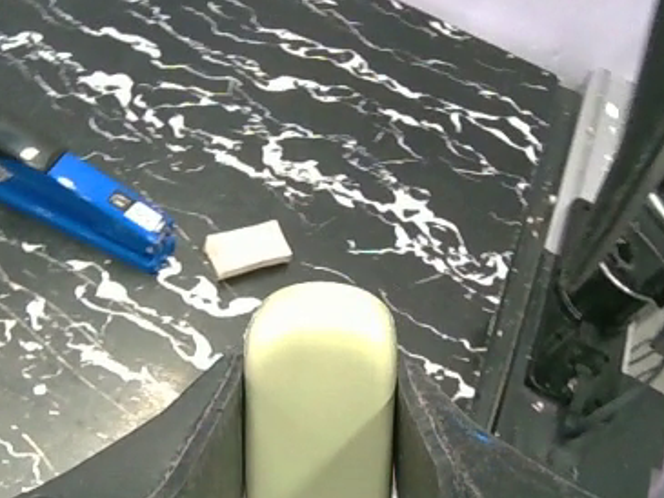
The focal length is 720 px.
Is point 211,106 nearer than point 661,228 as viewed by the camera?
No

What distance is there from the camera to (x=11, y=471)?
0.395m

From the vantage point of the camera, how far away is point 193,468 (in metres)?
0.086

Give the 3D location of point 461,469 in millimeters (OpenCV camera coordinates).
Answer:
(16, 27, 85)

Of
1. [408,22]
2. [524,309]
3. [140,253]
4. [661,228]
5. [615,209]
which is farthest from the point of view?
[408,22]

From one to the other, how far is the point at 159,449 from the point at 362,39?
24.83 inches

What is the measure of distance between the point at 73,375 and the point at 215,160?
0.661 feet

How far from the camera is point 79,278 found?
47.1 cm

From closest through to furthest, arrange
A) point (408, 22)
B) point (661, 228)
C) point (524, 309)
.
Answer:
1. point (661, 228)
2. point (524, 309)
3. point (408, 22)

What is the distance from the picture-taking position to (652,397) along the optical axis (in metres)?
0.538

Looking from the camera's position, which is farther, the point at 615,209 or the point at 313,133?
the point at 313,133

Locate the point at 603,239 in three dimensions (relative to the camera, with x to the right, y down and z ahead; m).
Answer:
(0.067, -0.002, 0.176)

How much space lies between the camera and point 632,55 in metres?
0.717

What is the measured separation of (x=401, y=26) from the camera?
705mm

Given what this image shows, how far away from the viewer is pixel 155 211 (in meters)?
0.473

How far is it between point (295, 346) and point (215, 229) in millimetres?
405

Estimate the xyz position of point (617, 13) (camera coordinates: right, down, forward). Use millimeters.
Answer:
(272, -224, 690)

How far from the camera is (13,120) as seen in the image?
46.1 centimetres

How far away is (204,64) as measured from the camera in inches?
23.99

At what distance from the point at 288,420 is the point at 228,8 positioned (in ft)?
1.943

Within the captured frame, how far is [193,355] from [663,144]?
35.6 cm

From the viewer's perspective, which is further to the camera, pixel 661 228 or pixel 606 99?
pixel 606 99

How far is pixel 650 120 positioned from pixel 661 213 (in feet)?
1.053
